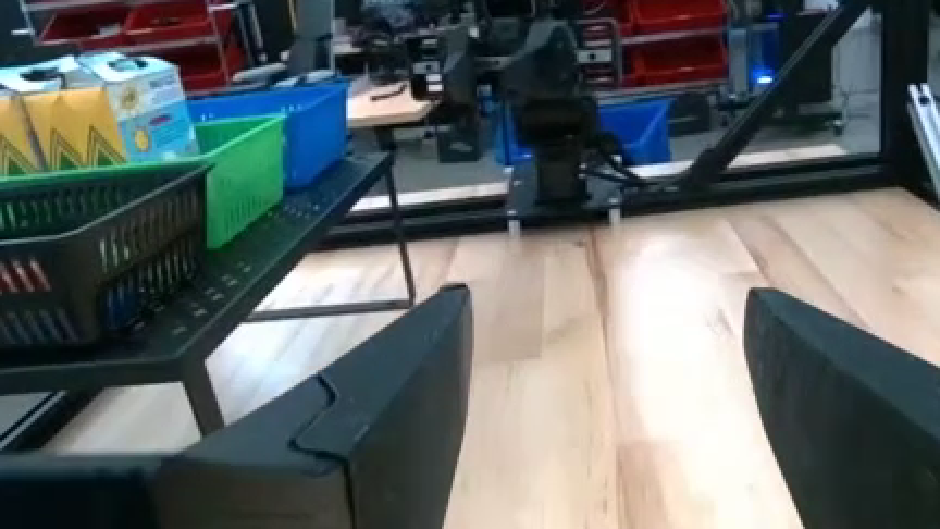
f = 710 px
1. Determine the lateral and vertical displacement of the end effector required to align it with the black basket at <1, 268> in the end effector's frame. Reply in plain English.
Shift 23 cm left and 6 cm down.
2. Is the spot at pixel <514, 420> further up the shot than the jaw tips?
No.
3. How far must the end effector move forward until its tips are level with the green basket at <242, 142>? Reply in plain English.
Around 31 cm forward.
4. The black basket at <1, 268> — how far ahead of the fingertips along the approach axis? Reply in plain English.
15 cm from the fingertips.
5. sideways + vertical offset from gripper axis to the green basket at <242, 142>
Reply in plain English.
The gripper should go 19 cm left and 5 cm down.
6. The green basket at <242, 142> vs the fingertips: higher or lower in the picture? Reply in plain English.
In the picture, the green basket at <242, 142> appears higher than the fingertips.
